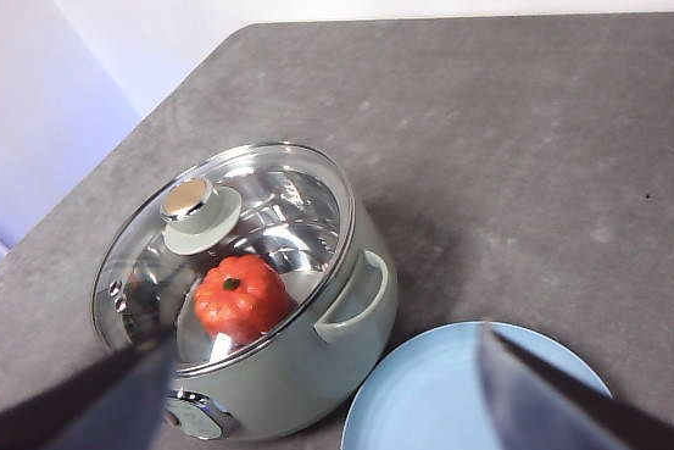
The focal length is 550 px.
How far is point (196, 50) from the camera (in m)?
1.243
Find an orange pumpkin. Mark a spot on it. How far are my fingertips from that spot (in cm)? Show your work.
Where the fingertips would meet: pixel (326, 338), depth ~ 13.4 cm
Orange pumpkin: pixel (241, 300), depth ~ 45.4 cm
Forward = object depth - fingertip depth = 45.4 - 13.4 = 32.0 cm
Right of the fingertips ~ -7.0 cm
Down from the fingertips ~ 3.1 cm
Straight-line distance = sqrt(forward**2 + right**2 + down**2) = sqrt(32.0**2 + (-7.0)**2 + 3.1**2) = 32.9 cm
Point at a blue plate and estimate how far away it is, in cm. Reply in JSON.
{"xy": [421, 446], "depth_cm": 42.2}
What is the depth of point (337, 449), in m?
0.450
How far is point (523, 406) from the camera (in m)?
0.106
